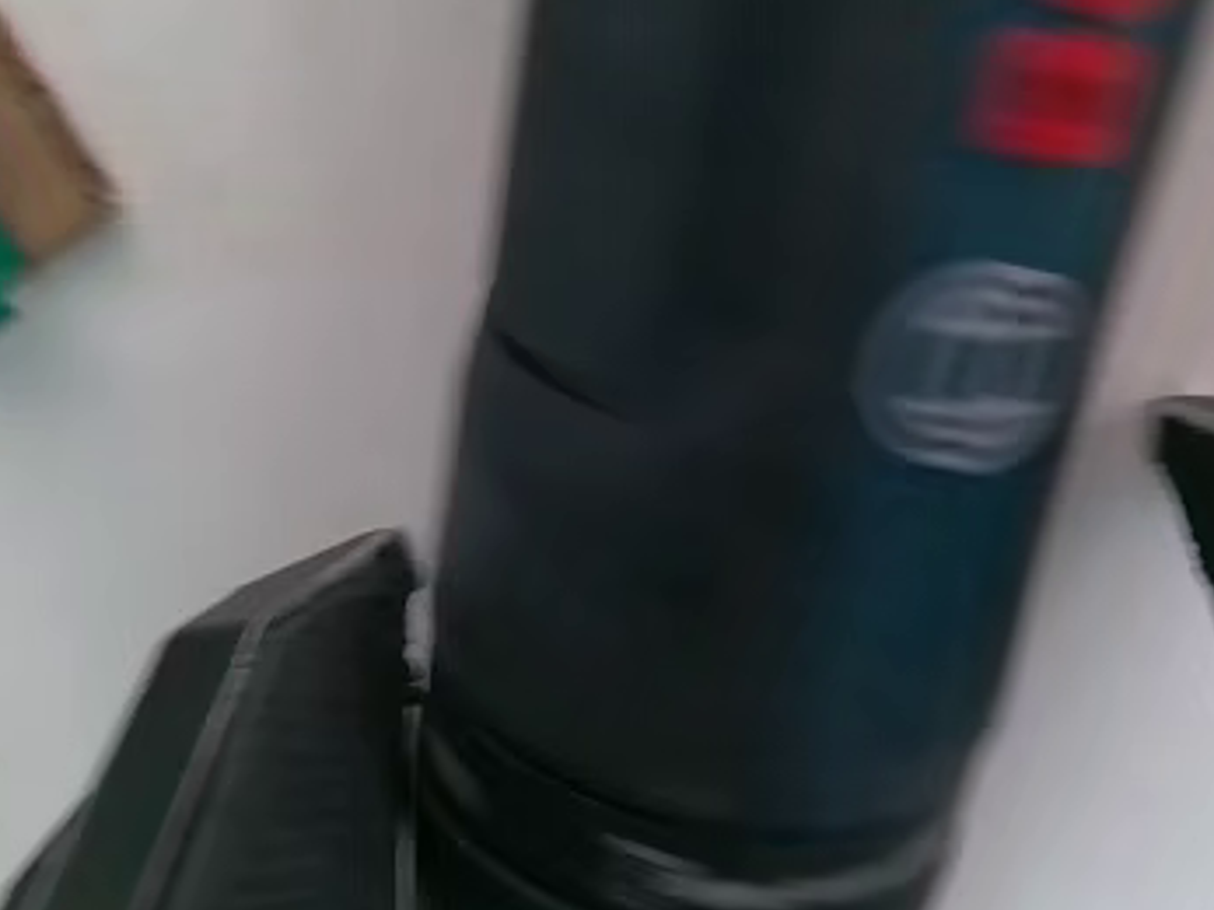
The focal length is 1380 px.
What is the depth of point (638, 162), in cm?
7.0
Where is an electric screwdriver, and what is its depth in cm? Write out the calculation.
Location: (732, 439)
Opposite edges: (487, 315), (1074, 407)
Apparent size = √((1074 - 487)² + (407 - 315)²) = 594 px
Physical size ≈ 3.4 cm
Distance = focal length × physical size / apparent size = 1380 × 3.4 / 594 = 7.9 cm
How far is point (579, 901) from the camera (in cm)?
8.3
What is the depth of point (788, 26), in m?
0.07
